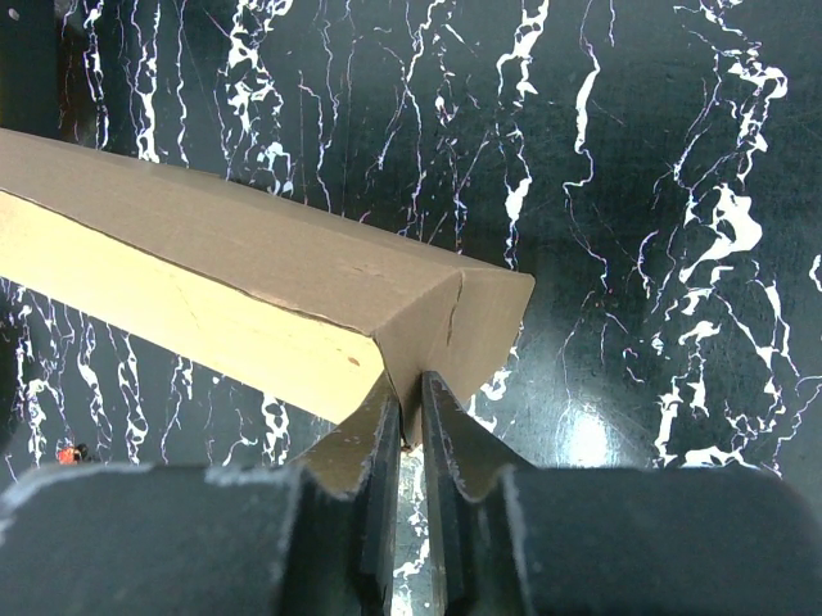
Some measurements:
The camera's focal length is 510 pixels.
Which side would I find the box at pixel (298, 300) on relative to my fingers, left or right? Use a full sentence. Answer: To reach the box at pixel (298, 300), the hand has to go left.
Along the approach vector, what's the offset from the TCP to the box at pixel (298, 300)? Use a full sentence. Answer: Only counting the approach direction, the box at pixel (298, 300) is forward of the fingertip plane by 2.3 cm.
